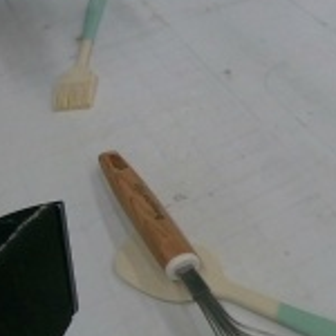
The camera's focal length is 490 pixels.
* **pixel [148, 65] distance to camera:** 44.9 cm
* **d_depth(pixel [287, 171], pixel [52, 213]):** 23.8 cm
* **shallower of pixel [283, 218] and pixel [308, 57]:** pixel [283, 218]
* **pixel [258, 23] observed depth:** 47.4 cm
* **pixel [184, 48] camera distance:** 46.2 cm
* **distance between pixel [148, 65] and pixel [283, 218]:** 21.1 cm
